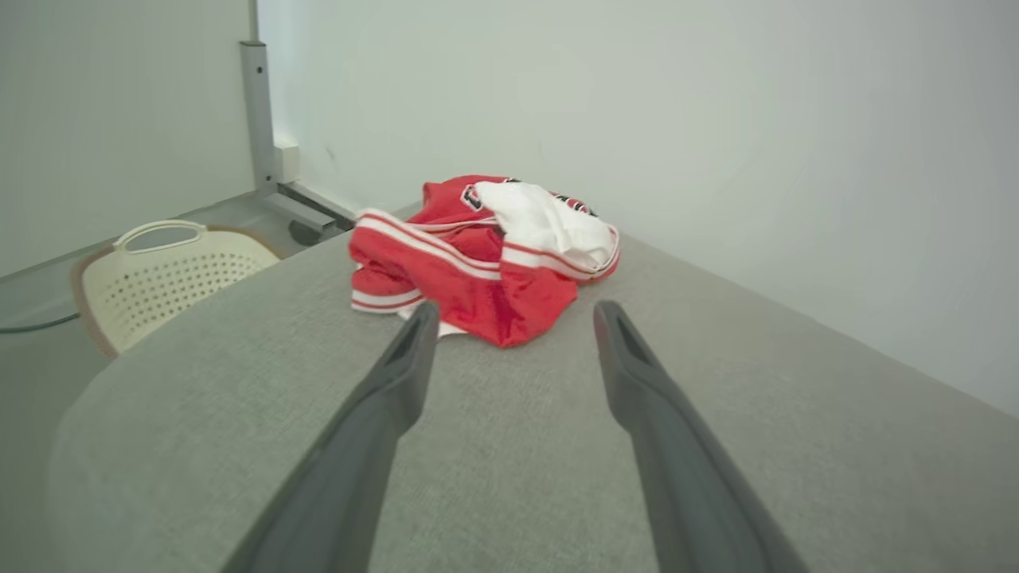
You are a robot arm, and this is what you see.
In this picture, the handle is positioned, with respect to the garment at (529,247), to the left.
the depth move for the garment at (529,247) to reach the handle, relative to the camera, is farther
